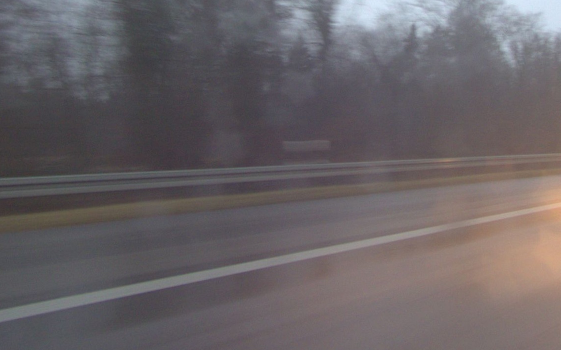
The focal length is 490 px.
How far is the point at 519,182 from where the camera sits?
48.1ft

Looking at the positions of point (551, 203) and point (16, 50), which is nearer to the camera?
point (551, 203)

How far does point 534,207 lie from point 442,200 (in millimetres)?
1865

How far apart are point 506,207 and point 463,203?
869 millimetres

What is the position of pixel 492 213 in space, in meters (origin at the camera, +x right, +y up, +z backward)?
(3.97, -0.69, -8.99)

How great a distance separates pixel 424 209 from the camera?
9.64 meters

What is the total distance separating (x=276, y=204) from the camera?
35.0 feet

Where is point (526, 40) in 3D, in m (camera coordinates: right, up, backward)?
(31.97, 16.74, -60.53)

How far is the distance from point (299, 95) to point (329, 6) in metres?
20.8

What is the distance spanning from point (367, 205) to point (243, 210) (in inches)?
101

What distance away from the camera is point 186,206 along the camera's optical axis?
387 inches

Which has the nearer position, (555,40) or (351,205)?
(351,205)

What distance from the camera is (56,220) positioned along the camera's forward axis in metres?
8.46

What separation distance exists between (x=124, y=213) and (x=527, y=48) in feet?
212

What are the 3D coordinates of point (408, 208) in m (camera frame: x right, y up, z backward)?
(2.54, -0.63, -9.64)

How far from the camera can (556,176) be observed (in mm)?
16775

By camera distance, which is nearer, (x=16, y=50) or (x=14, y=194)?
(x=14, y=194)

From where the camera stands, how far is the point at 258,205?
34.0 ft

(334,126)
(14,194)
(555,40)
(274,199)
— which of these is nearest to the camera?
(14,194)

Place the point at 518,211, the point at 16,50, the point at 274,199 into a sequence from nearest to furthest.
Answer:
1. the point at 518,211
2. the point at 274,199
3. the point at 16,50

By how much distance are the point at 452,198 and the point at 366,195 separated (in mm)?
2002

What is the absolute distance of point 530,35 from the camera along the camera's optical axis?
2383 inches

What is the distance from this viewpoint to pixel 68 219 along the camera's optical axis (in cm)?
841
